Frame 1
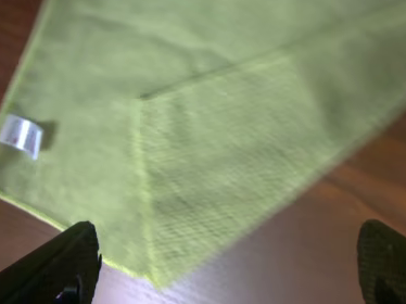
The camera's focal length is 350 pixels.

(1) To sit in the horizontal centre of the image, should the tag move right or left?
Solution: right
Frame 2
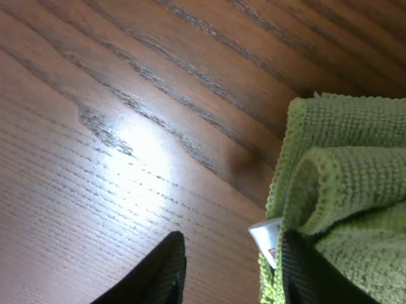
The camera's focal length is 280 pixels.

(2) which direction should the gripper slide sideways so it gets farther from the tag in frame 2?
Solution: left
